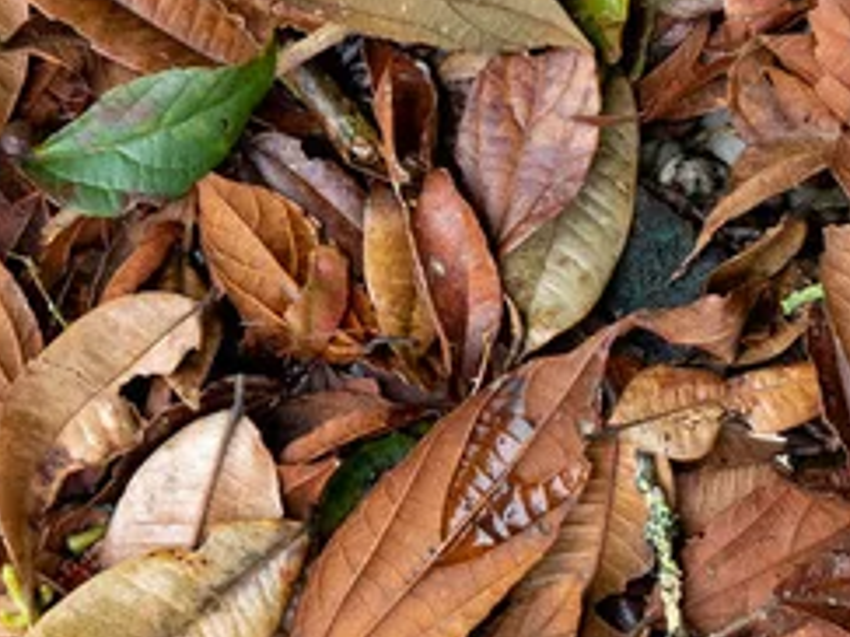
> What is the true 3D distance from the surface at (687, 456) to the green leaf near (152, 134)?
Somewhere around 171 mm.
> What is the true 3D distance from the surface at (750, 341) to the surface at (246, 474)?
Somewhere around 143 mm.
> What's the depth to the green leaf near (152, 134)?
716 mm from the camera.
